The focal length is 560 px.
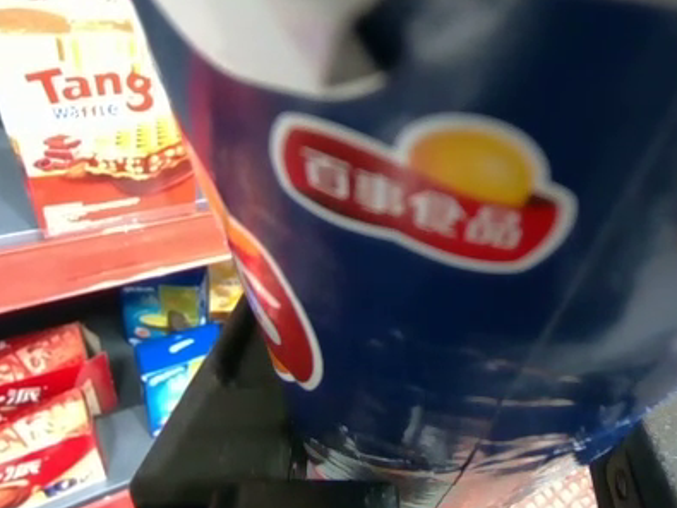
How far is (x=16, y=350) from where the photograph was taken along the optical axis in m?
0.637

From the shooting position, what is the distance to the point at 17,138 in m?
0.323

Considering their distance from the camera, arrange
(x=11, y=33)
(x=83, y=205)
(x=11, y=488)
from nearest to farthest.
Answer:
(x=11, y=33) < (x=83, y=205) < (x=11, y=488)

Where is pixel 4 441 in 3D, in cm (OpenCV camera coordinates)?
(-31.5, 17.8, 57.9)

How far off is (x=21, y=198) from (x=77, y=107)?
0.104 meters

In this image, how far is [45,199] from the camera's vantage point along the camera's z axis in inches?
13.95

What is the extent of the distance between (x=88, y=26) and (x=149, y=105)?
2.10 inches

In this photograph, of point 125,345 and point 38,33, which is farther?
point 125,345

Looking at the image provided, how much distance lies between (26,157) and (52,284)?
9.0 centimetres

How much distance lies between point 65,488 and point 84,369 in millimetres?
123

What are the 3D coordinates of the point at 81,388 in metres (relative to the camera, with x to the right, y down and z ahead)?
(-0.266, 0.140, 0.625)

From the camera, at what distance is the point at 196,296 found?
73.5 centimetres

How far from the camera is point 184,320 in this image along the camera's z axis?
74.9 cm

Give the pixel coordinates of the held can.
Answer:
[539, 270]

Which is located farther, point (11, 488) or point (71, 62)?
point (11, 488)

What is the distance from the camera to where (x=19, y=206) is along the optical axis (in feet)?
1.276

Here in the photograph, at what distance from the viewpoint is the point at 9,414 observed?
0.599 meters

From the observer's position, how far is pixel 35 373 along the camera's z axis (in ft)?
2.073
